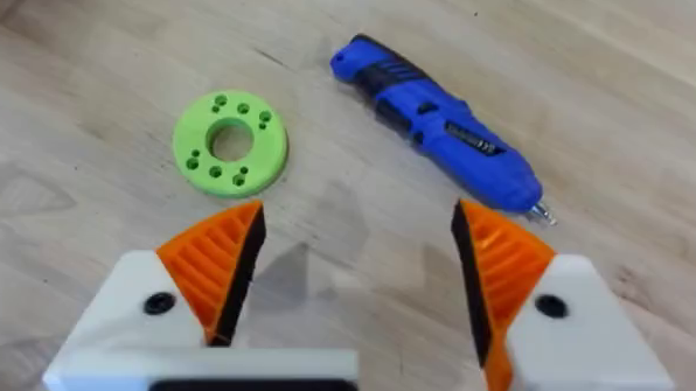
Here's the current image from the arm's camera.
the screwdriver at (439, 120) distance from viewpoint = 13.5 inches
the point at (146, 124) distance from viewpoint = 14.0 inches
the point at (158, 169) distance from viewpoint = 13.8 inches
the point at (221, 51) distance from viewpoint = 14.9 inches
